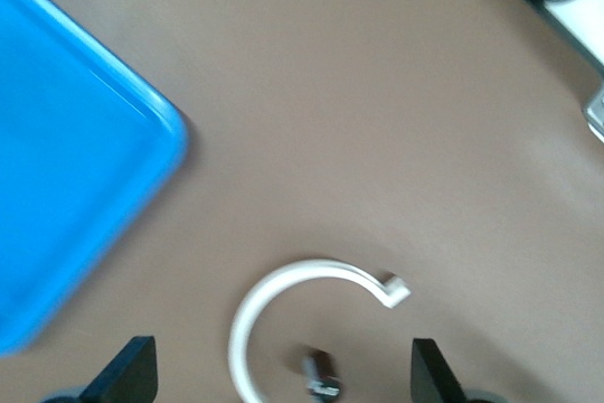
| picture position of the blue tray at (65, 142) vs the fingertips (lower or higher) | higher |
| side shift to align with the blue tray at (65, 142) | 7.8 inches left |
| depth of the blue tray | 14.4 inches |
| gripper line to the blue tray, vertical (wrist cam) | 3.6 inches up |
